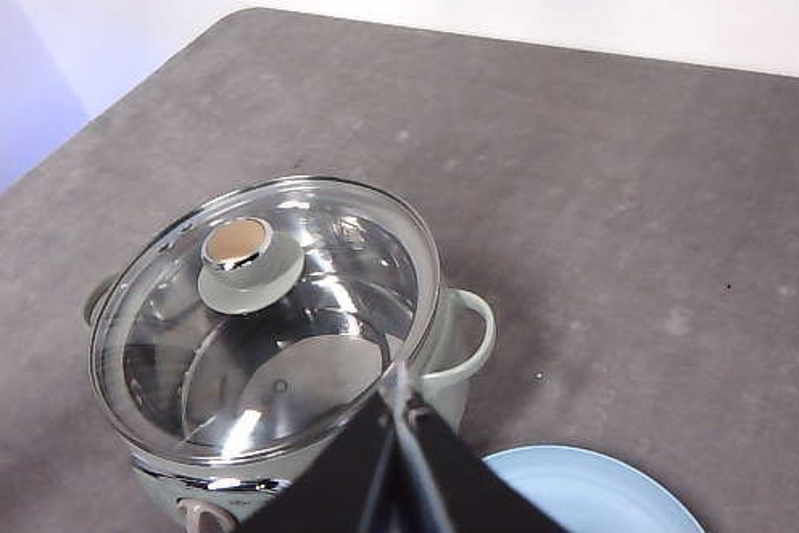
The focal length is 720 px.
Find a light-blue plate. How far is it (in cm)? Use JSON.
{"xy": [608, 503], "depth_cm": 47.3}
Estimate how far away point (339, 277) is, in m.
0.572
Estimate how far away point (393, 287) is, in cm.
54.1
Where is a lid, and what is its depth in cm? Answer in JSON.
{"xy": [250, 329], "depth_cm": 58.3}
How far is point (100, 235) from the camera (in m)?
0.791
